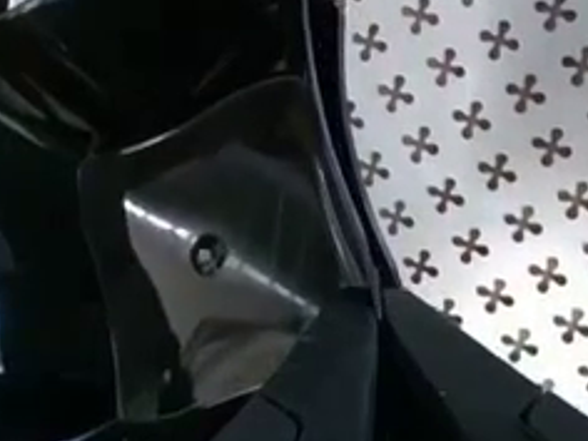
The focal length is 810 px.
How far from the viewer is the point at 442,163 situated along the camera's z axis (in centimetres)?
16.1

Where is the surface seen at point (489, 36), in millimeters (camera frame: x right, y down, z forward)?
(37, -35, 153)

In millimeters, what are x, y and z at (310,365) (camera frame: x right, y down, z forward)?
(2, 14, 82)

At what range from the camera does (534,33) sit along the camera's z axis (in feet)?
0.490

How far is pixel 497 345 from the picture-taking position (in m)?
0.166

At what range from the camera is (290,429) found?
0.069 metres

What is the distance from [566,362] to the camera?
0.531 feet

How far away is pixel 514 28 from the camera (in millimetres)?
150

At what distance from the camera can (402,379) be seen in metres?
0.088

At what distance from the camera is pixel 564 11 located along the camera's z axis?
0.147 meters

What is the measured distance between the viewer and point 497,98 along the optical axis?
6.08 inches

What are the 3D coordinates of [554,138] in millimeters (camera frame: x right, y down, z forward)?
(50, -16, 153)

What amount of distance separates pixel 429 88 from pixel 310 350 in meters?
0.087

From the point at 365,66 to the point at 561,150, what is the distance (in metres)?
0.042
